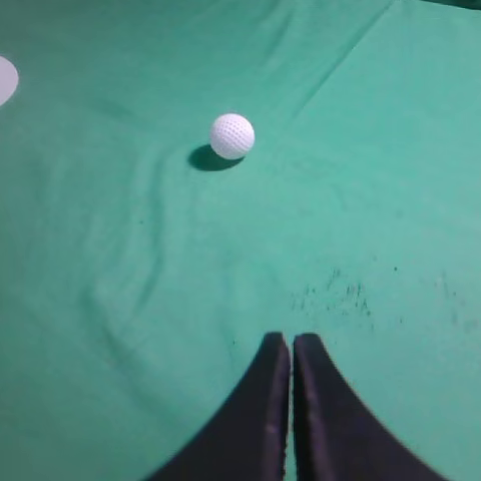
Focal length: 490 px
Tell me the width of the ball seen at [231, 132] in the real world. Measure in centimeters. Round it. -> ~4 centimeters
